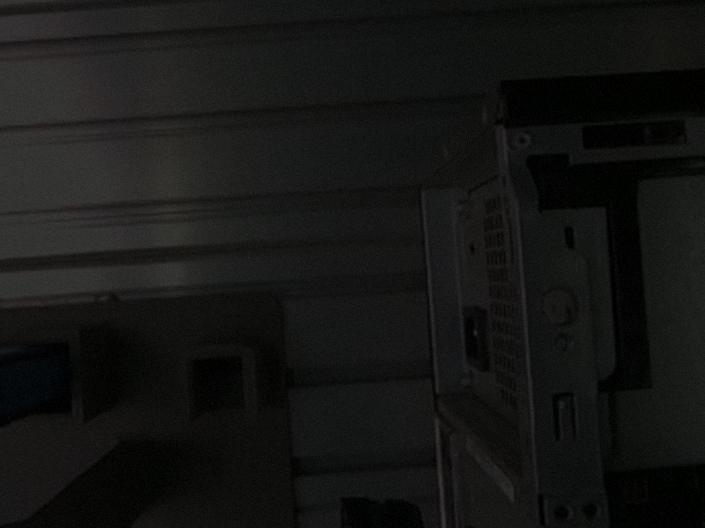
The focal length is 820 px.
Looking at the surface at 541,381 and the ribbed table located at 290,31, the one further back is the ribbed table located at 290,31.
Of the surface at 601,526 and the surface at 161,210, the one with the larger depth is the surface at 161,210.
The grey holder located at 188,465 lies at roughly 36.2 cm from the camera.
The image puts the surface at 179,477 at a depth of 36.2 cm.
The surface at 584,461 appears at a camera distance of 20.0 cm.
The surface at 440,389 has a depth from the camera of 36.4 cm.
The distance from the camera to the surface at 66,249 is 36.7 cm.
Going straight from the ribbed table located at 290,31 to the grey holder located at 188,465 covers 20.2 cm.
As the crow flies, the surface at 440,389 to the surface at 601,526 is 16.6 cm.
